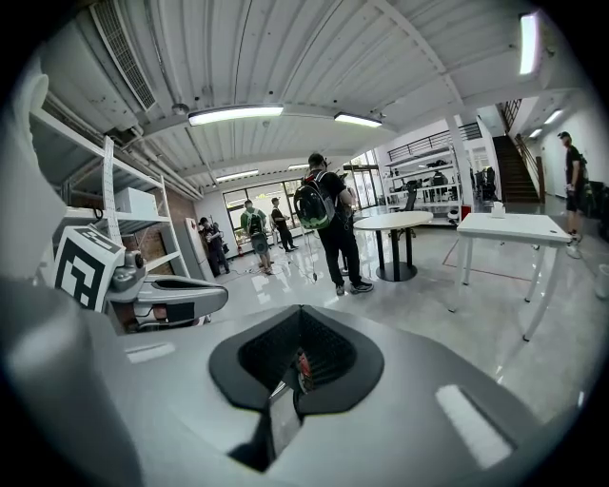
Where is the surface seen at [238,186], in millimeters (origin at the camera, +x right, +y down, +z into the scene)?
(-2484, -2038, 4944)

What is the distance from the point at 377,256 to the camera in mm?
2361

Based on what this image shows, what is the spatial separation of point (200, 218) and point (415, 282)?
20.688 feet

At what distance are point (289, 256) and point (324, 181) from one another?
2715 millimetres

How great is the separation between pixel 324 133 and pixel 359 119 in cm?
124.4

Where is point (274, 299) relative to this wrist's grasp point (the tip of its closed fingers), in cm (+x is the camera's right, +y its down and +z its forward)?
(-41.2, 76.0, 179.9)

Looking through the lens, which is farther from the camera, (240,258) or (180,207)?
(240,258)

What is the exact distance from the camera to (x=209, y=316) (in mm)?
1730

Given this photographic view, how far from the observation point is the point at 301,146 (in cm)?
349.3

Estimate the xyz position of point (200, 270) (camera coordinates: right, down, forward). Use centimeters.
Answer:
(-184.1, 52.3, 219.4)

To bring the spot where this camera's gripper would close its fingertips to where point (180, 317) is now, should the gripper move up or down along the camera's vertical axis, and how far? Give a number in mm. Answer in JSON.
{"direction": "down", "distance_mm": 26}

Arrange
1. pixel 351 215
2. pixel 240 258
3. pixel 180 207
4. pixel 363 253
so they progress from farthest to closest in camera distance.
pixel 240 258 > pixel 180 207 > pixel 363 253 > pixel 351 215

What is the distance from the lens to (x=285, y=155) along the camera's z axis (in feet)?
11.94

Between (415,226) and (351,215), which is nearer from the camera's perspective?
(351,215)

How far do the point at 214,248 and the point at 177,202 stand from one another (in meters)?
1.61

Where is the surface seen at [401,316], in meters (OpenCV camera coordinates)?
(0.847, 0.661, 1.039)

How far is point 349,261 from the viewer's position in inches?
59.58

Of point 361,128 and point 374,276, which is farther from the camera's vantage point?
point 361,128

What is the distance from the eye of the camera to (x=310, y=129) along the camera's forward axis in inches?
108.50

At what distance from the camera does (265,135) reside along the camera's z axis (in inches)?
101.99

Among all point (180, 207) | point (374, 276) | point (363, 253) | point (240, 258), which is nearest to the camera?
point (374, 276)

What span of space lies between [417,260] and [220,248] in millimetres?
4370

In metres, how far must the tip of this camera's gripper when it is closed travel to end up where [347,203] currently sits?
1.35

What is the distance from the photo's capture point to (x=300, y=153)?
3804 mm

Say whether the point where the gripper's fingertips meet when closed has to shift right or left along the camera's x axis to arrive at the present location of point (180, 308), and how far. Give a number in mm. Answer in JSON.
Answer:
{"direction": "left", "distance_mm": 120}

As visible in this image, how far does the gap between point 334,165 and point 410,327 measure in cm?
521.4

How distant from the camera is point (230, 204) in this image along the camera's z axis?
16.486 feet
